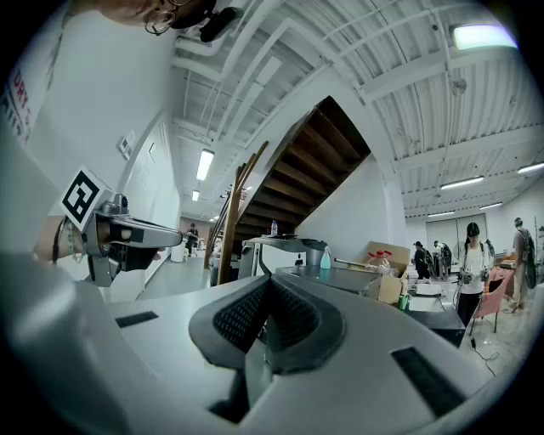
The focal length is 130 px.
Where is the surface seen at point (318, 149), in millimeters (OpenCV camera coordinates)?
(607, -857, 1536)

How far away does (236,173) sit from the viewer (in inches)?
88.76

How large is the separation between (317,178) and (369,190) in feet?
2.825

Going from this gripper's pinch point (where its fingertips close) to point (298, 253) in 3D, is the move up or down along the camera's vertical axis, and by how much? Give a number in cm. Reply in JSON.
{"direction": "down", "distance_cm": 35.0}

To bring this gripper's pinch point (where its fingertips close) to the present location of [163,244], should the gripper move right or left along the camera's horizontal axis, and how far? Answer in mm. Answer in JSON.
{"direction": "left", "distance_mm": 149}

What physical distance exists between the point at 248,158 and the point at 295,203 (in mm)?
1150

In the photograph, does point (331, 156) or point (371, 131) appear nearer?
point (371, 131)

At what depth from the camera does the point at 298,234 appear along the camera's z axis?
256.4 cm

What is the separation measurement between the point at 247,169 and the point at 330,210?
1.562m

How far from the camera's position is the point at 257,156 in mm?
1792

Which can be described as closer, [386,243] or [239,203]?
[386,243]

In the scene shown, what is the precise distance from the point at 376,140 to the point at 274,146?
1431 millimetres

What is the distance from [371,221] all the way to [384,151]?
107.5 cm

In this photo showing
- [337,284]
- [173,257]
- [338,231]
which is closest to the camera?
[337,284]

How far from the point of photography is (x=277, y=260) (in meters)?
1.150

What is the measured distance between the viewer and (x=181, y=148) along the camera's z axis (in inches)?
81.41

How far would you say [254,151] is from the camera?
6.239 ft

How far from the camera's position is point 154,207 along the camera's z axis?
1.721 meters

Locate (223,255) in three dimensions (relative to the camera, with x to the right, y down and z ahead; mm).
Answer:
(-793, 667, 1953)

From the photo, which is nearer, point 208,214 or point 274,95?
point 274,95

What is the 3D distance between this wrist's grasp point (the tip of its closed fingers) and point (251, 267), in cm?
130.5

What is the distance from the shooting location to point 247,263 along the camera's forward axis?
4.391 feet

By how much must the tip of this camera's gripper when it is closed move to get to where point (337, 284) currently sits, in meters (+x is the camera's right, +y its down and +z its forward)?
(0.329, 0.292, 0.440)

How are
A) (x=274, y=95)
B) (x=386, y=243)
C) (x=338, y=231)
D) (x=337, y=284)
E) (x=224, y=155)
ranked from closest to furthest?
1. (x=337, y=284)
2. (x=274, y=95)
3. (x=386, y=243)
4. (x=338, y=231)
5. (x=224, y=155)

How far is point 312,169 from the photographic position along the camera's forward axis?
176.0cm

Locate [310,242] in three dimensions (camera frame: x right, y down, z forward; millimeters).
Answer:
(543, 402, 1751)

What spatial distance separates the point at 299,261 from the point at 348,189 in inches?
59.70
